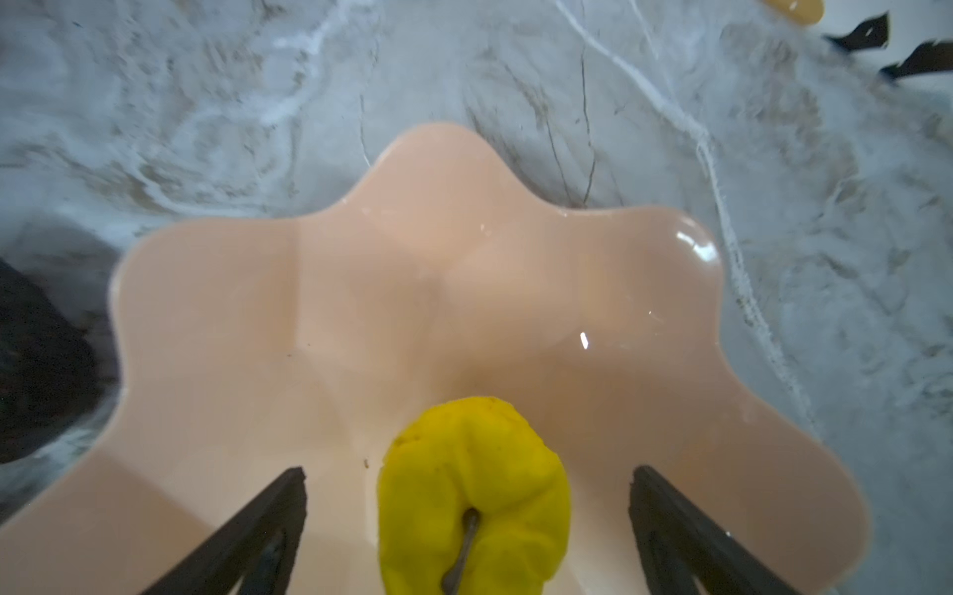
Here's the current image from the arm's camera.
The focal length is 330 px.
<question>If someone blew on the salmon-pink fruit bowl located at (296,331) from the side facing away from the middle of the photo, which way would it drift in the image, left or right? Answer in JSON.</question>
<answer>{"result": "right"}</answer>
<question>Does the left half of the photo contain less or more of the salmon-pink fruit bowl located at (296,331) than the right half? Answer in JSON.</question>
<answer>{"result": "more"}</answer>
